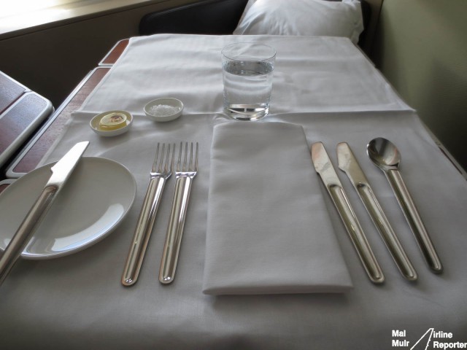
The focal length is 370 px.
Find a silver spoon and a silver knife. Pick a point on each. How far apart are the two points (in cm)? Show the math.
Silver spoon: at (403, 195), depth ≈ 39.1 cm
Silver knife: at (346, 212), depth ≈ 37.7 cm
Gap across the image ≈ 6.6 cm
Depth gap = 39.1 − 37.7 = 1.4 cm
Distance = √(gap across the image² + depth gap²) = √(6.6² + 1.4²) = 6.7 cm
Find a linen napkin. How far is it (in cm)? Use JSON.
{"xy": [267, 215], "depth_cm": 36.1}
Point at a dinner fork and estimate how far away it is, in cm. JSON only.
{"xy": [148, 211], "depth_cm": 37.7}
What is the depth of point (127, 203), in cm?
37.4
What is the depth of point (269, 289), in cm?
30.8
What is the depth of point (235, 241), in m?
0.340
